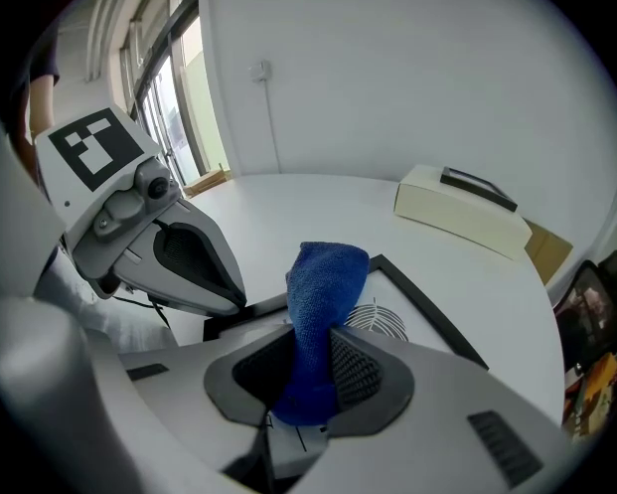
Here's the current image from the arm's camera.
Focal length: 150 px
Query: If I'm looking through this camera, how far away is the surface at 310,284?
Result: Approximately 11.2 cm
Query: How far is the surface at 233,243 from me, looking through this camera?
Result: Approximately 24.5 cm
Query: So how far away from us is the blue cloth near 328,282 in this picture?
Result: Approximately 11.1 cm
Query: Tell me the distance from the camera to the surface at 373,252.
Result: Approximately 18.3 cm
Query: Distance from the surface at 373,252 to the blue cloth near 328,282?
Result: Approximately 10.0 cm
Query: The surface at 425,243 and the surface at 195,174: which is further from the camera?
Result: The surface at 195,174
